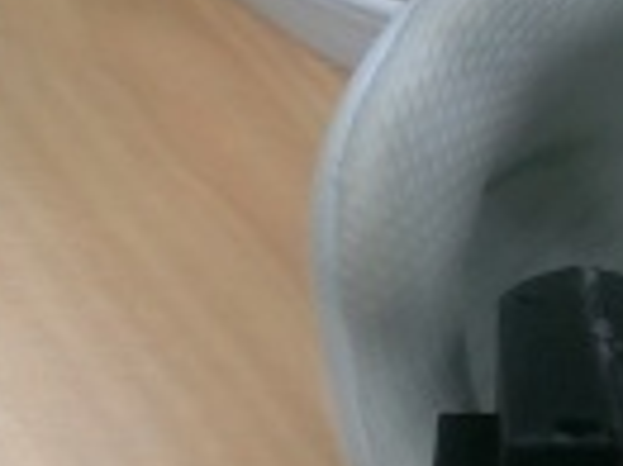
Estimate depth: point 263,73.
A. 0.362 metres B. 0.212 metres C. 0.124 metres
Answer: B.
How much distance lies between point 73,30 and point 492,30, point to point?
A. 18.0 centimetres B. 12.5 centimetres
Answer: B.
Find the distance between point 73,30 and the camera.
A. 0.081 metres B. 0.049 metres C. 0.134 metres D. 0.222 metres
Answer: D.
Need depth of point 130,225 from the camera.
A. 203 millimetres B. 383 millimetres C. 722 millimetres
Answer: A.
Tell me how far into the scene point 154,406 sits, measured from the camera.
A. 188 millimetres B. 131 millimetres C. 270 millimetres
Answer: A.
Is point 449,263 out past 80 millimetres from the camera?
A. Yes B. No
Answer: A.
